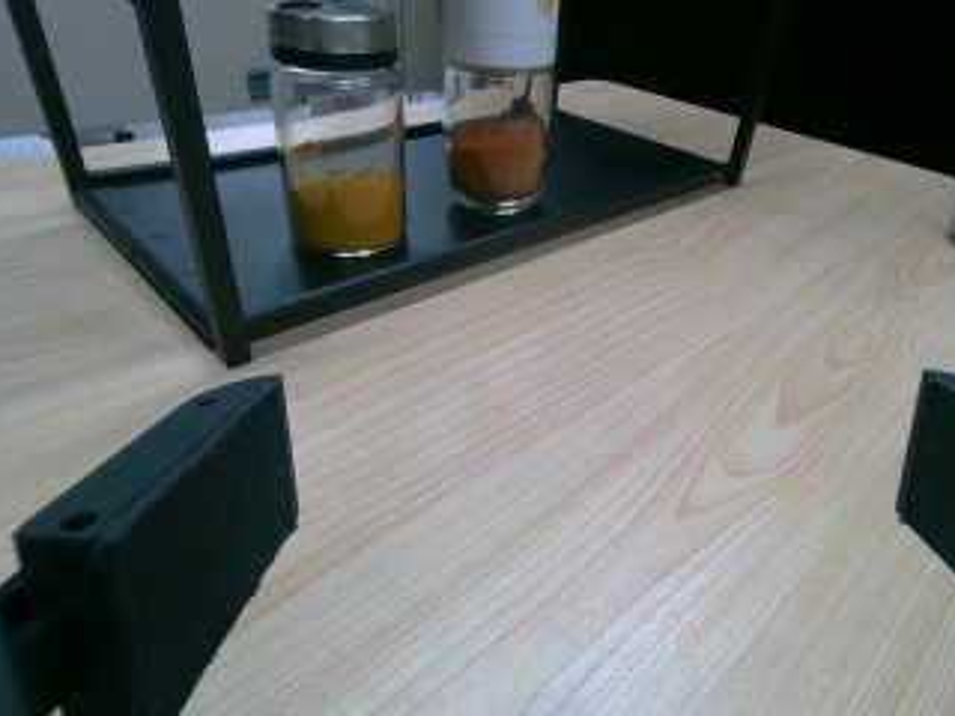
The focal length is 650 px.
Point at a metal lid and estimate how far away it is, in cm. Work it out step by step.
Location: (329, 37)
Opposite edges: (270, 34), (395, 34)
Size in the image = 395 - 270 = 125 px
True size ≈ 5.9 cm
Depth = focal length · true size / size in the image = 650 · 5.9 / 125 = 30.7 cm
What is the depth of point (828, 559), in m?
0.232
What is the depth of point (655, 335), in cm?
35.0
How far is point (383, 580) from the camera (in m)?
0.208
